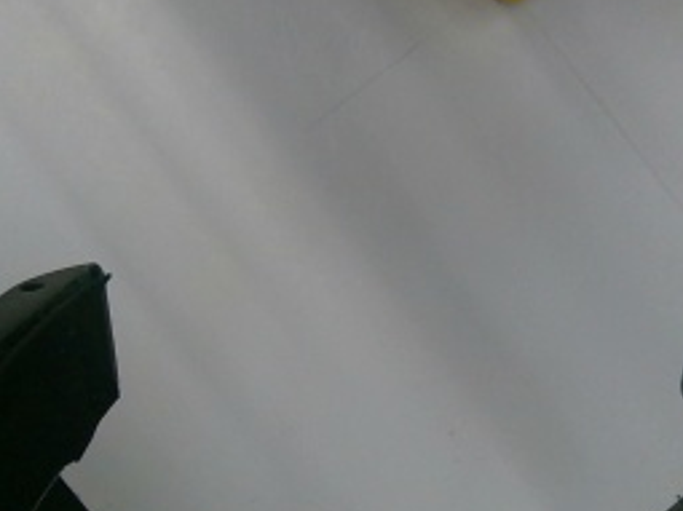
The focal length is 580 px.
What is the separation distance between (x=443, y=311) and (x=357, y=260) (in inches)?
2.07

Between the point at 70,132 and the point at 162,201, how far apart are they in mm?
59

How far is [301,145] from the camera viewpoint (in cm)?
30.8

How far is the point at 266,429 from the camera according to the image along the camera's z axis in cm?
30.1

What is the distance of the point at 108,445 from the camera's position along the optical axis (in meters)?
0.297

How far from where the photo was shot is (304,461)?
301mm

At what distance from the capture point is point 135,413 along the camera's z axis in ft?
0.980

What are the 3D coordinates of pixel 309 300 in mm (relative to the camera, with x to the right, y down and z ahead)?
(-17, 24, 305)

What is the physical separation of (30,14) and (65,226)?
4.41 inches

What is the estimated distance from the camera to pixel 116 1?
30.8cm

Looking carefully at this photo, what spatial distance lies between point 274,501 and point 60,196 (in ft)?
0.633

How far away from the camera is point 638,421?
30.6 centimetres

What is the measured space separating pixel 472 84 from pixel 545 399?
17.3 centimetres

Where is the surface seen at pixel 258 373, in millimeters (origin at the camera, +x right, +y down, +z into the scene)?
(-43, 61, 302)

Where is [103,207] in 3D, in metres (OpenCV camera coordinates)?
(-0.123, -0.025, 0.303)

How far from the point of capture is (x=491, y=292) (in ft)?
1.009

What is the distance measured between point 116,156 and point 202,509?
7.41 inches

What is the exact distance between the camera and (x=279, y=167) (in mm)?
307
